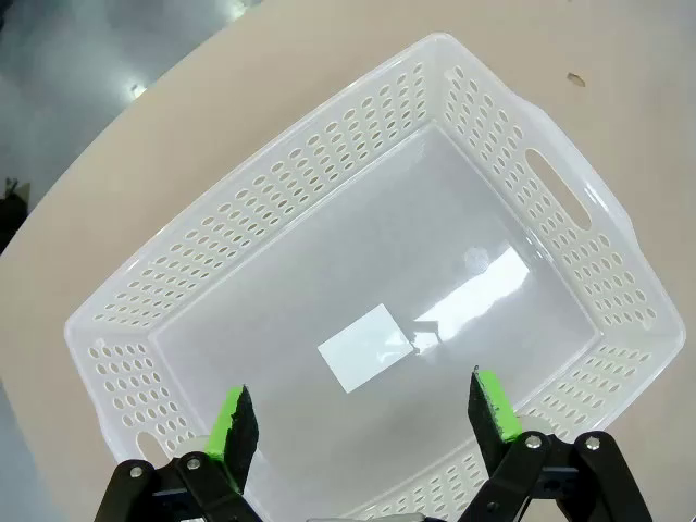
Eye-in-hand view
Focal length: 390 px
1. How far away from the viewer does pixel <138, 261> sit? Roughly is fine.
About 19cm.
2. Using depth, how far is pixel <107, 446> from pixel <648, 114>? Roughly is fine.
About 51cm.
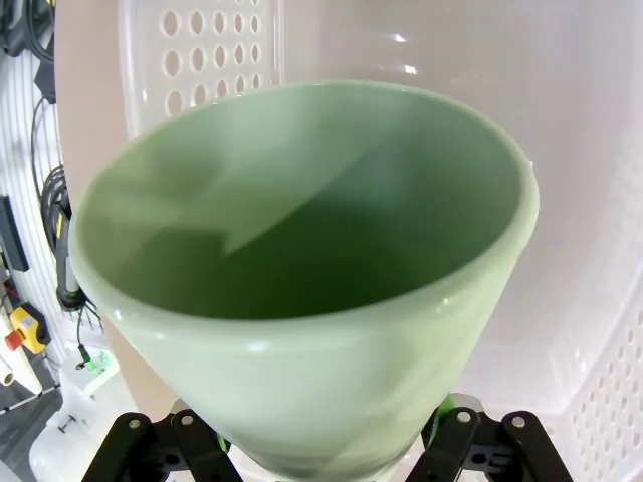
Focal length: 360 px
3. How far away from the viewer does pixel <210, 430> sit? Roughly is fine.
About 9cm.
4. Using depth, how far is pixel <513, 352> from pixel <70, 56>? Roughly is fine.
About 33cm.
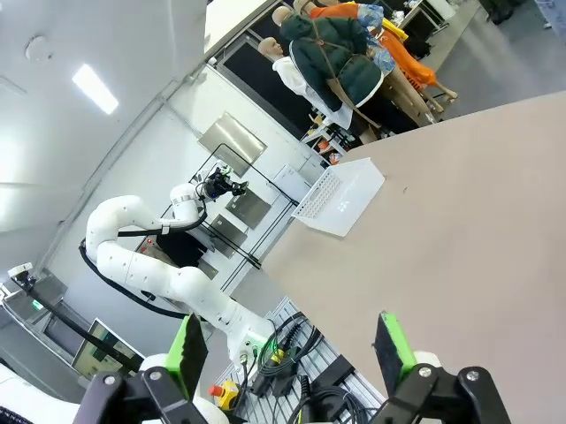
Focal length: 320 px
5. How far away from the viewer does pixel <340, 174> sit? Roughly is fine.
About 103cm.
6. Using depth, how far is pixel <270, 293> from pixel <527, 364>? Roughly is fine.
About 307cm.
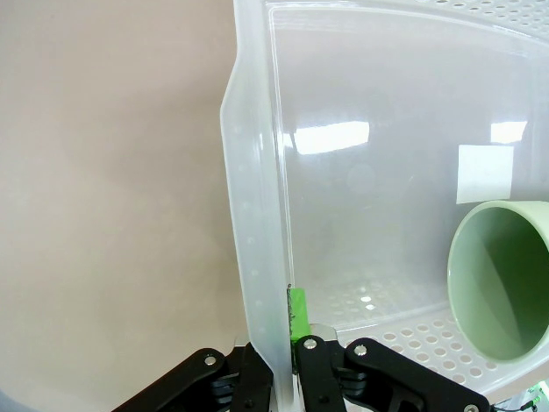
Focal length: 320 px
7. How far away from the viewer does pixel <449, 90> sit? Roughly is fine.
About 17cm.
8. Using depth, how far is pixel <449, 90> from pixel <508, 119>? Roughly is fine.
About 6cm.
